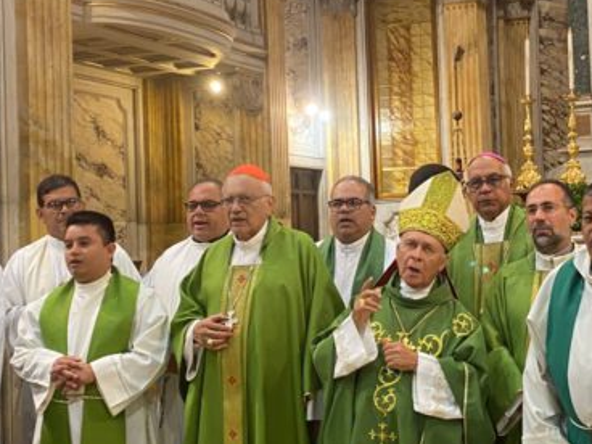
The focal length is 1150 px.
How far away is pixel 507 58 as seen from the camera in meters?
15.3

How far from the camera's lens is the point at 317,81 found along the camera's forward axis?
47.4ft

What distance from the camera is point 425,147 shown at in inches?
582

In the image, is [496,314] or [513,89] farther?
[513,89]

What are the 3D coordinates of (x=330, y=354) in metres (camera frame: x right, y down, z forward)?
(0.14, 0.53, 4.61)

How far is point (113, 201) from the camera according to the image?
36.8 feet

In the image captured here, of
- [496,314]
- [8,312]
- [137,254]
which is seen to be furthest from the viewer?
[137,254]

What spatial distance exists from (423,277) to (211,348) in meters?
1.06

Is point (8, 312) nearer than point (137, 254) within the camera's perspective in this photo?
Yes

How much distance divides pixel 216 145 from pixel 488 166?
22.9 ft

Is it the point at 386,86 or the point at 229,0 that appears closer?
the point at 229,0

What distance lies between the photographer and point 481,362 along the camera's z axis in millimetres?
4396

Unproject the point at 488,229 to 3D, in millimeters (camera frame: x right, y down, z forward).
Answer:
(921, 35, 5498)

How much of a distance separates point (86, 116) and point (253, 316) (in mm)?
6207

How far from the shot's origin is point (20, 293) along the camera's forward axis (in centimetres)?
585

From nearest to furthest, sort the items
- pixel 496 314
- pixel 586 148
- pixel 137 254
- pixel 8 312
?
pixel 496 314
pixel 8 312
pixel 137 254
pixel 586 148

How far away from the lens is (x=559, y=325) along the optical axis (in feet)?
13.5

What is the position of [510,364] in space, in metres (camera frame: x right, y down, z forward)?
(0.83, 0.55, 4.43)

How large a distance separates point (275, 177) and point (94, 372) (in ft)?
25.9

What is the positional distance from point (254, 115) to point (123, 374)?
7814mm

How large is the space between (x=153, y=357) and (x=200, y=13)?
541 centimetres

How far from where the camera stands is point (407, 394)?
4.42m

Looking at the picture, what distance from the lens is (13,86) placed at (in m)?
6.54
